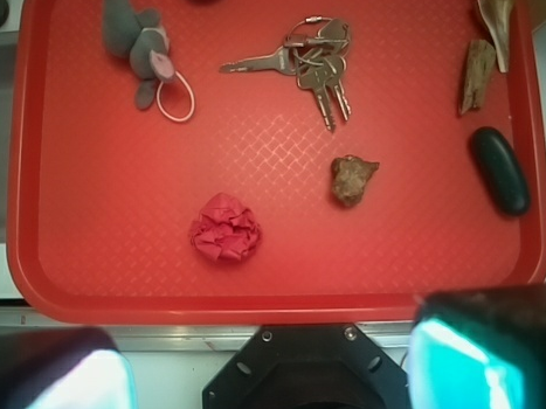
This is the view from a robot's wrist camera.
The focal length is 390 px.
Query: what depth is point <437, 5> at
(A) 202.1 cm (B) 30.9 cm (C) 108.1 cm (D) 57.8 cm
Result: (B)
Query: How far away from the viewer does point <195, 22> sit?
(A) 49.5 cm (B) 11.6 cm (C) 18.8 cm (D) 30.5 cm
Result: (D)
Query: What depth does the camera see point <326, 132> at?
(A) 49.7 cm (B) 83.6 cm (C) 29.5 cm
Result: (C)
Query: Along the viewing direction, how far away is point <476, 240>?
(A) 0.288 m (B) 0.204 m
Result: (A)
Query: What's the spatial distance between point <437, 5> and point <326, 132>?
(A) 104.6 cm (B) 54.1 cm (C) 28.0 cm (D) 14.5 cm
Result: (D)
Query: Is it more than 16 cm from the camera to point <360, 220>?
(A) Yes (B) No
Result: (A)
